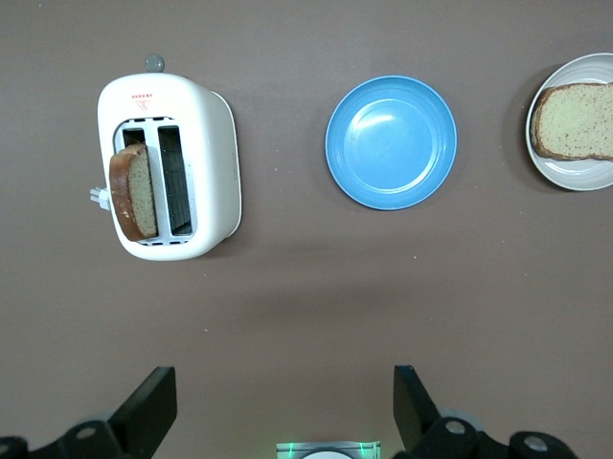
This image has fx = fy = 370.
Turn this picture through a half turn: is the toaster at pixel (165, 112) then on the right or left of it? right
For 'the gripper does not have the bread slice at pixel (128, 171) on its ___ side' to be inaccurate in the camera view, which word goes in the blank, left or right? left
